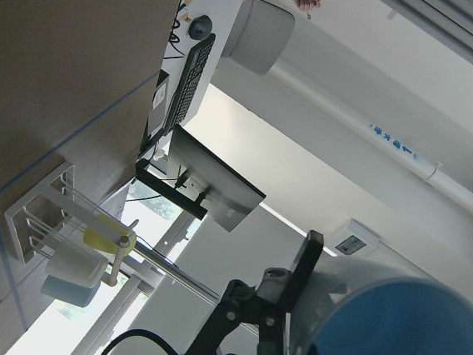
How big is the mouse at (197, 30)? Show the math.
Actual size ≈ 7.8 cm
Edge pixels: (191, 37), (209, 18)
Apparent size = √((209 − 191)² + (37 − 18)²) = 26 px
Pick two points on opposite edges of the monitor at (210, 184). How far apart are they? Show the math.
Actual size ≈ 31.2 cm
Edge pixels: (169, 151), (248, 214)
Apparent size = √((248 − 169)² + (214 − 151)²) = 101 px
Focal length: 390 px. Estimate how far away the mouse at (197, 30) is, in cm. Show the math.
Depth = focal length × actual size / apparent size = 390 × 7.8 / 26 = 117.0 cm
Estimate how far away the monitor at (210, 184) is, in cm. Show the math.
Depth = focal length × actual size / apparent size = 390 × 31.2 / 101 = 120.5 cm
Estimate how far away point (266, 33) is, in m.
2.112
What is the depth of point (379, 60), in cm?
260.5
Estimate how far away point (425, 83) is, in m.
2.569
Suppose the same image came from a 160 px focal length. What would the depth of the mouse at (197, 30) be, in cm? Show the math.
Depth = focal length × actual size / apparent size = 160 × 7.8 / 26 = 48.0 cm
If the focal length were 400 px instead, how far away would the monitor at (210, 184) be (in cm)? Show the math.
Depth = focal length × actual size / apparent size = 400 × 31.2 / 101 = 123.6 cm
